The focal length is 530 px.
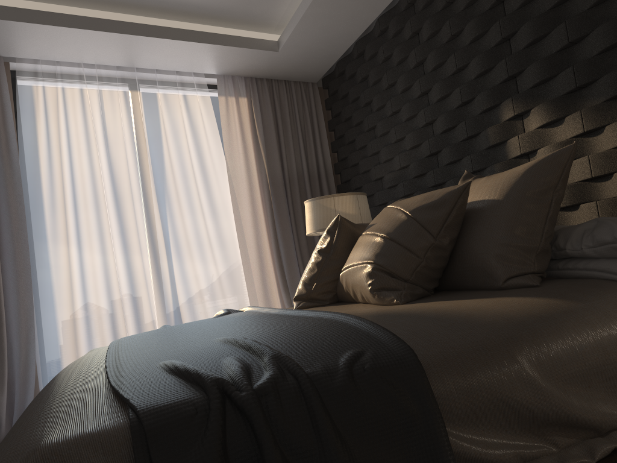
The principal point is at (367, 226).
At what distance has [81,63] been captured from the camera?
12.7 feet

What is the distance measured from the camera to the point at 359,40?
4.12 meters

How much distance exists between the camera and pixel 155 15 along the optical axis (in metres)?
3.70

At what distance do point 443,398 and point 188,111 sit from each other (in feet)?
12.5

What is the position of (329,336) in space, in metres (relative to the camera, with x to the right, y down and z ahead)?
(-0.09, 0.26, 1.25)

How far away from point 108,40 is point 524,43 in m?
2.73

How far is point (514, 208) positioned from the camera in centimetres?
184

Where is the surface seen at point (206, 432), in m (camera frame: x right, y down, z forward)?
(-0.28, 0.36, 0.91)

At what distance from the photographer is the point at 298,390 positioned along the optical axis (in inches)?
40.0

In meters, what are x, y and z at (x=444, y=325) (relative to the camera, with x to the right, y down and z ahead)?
(0.20, 0.25, 1.34)

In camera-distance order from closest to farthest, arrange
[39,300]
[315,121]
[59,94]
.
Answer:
[39,300]
[59,94]
[315,121]

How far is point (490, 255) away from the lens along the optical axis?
5.93ft

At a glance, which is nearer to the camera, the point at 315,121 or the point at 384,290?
the point at 384,290

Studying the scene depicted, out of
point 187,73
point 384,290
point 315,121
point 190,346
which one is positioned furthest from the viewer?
point 315,121

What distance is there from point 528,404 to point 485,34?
2195mm

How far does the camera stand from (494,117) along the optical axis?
9.34 ft

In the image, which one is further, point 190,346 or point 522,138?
point 522,138

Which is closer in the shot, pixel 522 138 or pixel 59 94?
pixel 522 138

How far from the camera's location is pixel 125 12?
3.61 meters

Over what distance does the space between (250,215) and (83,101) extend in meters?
1.48

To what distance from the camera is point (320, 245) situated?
2.31 metres

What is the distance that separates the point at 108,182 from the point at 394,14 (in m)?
2.42

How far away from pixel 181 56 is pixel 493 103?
8.10 feet
